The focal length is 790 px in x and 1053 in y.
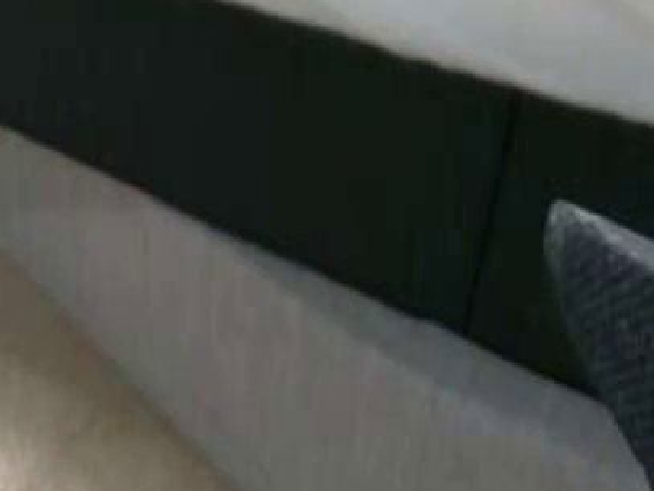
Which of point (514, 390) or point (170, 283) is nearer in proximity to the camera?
point (514, 390)

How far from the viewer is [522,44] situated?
40.8 centimetres

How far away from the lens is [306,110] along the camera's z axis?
48.9cm

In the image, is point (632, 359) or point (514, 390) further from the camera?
point (514, 390)

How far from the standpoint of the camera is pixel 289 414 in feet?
1.835

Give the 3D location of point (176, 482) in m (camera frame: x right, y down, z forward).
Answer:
(-0.118, 0.141, 0.615)

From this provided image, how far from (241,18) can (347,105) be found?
0.076 meters

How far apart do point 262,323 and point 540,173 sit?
19.7 cm

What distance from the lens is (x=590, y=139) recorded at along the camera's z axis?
43.8 centimetres

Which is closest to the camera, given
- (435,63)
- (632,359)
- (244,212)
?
(632,359)

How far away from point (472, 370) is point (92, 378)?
33.8 cm

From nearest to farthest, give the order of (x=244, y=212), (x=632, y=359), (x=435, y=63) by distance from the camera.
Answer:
(x=632, y=359) → (x=435, y=63) → (x=244, y=212)

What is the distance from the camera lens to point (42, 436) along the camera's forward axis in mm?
620

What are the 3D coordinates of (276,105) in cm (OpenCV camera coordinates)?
(-3.2, -6.4, 49.6)

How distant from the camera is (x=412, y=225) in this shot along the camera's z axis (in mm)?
490

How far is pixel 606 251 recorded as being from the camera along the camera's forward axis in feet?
0.385

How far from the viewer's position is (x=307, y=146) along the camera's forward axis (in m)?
0.498

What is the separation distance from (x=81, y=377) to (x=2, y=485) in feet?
0.373

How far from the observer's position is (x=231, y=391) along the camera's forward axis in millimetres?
588

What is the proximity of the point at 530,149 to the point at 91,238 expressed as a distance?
365mm

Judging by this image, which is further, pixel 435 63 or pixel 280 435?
pixel 280 435

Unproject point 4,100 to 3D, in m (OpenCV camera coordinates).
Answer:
(-0.255, -0.086, 0.594)

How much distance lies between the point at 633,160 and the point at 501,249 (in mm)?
76
